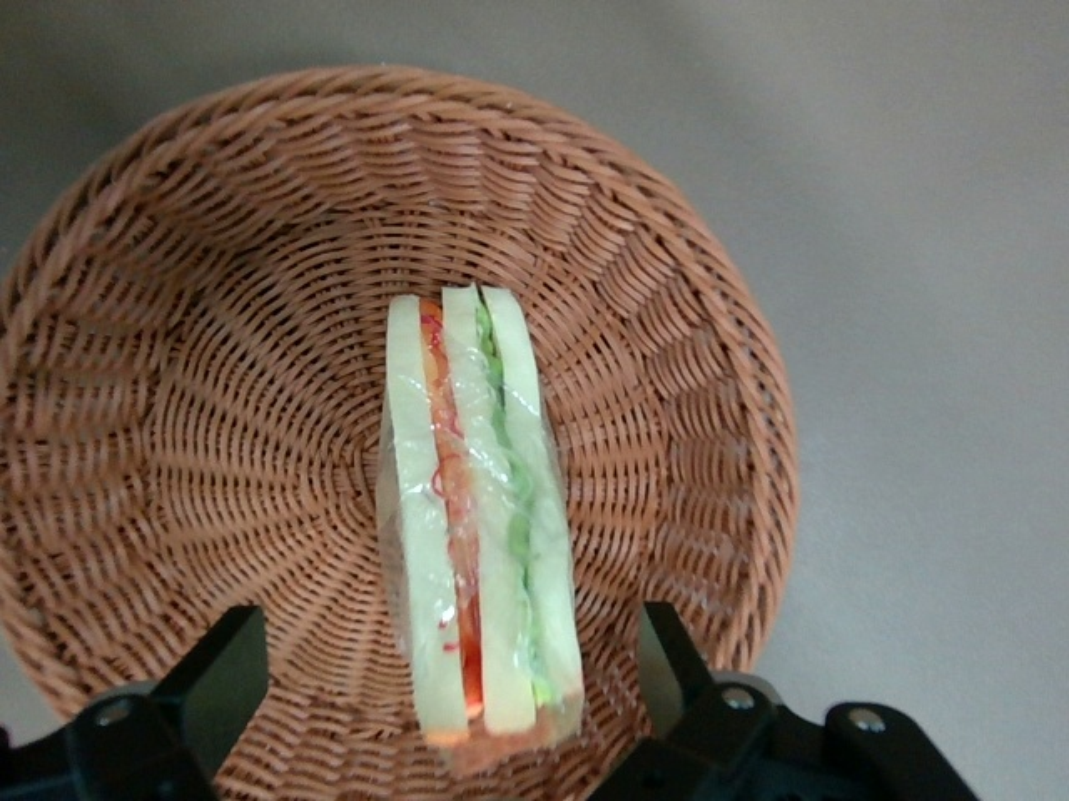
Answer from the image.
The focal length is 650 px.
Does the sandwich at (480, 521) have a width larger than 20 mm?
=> Yes.
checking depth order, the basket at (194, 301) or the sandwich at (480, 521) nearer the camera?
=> The sandwich.
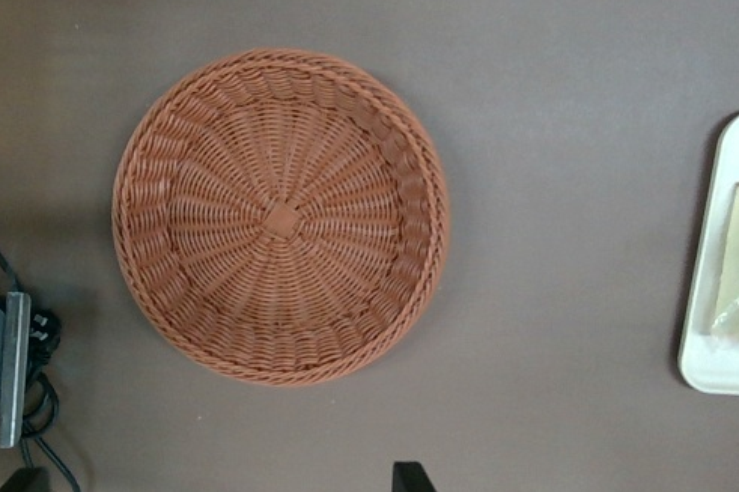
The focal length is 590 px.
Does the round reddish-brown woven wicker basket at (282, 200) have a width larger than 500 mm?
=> No.
